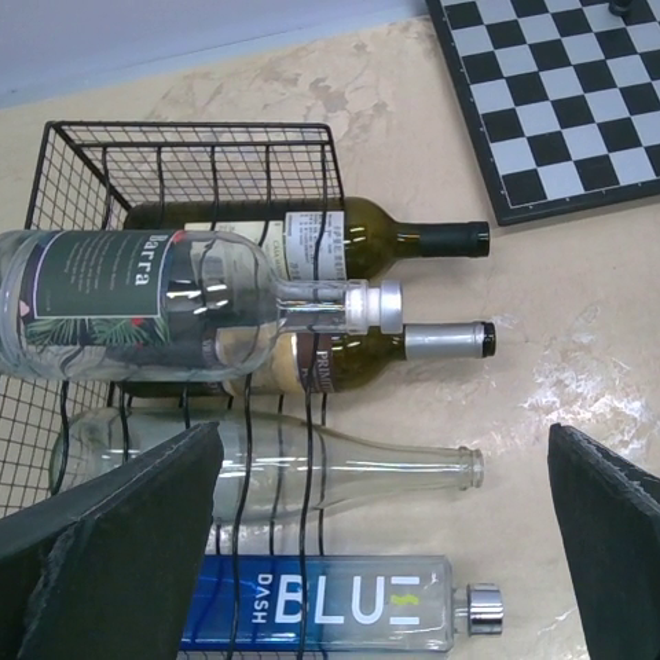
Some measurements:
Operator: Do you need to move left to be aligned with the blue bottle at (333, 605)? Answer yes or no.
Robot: yes
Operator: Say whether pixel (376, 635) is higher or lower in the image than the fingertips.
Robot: lower
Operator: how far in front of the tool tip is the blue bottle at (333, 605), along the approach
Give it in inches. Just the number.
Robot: 1.6
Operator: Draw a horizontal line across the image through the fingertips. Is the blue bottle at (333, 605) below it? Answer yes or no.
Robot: yes
